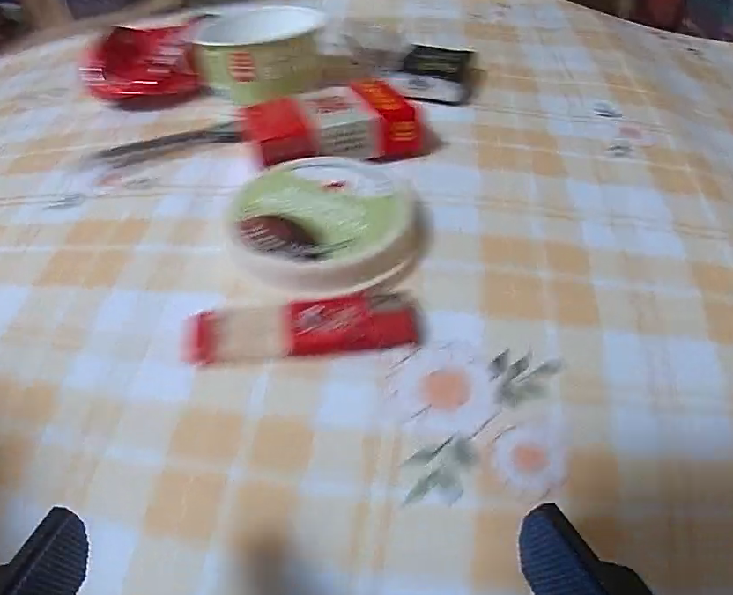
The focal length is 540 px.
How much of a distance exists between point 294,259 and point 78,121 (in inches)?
10.65

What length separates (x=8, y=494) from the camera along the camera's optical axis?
0.161m

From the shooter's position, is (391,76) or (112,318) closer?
(112,318)

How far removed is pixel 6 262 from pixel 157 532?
0.190m

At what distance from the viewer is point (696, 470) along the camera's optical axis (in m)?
0.163

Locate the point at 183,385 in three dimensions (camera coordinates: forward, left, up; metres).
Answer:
(0.194, 0.068, -0.032)

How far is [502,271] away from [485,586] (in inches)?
5.16

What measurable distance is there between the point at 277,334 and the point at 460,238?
0.095m

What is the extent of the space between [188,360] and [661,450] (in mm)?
182

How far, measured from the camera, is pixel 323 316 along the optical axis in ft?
0.663

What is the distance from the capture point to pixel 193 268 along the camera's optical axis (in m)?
0.236

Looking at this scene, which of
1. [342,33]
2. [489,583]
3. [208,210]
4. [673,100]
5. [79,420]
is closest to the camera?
[489,583]

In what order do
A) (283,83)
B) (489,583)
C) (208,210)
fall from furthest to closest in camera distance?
(283,83), (208,210), (489,583)

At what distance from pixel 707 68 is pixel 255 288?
486 mm

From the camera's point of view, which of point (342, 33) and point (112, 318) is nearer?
point (112, 318)

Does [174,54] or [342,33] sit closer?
[174,54]

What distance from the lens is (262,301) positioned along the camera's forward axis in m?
0.220

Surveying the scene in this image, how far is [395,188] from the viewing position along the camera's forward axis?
241 mm

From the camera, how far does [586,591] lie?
0.254 ft

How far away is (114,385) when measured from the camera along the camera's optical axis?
19.4 centimetres

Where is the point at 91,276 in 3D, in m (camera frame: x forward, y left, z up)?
(0.237, 0.131, 0.013)

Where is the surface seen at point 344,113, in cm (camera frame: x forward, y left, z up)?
(27.0, 1.0, 9.5)

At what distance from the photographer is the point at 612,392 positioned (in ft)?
0.612
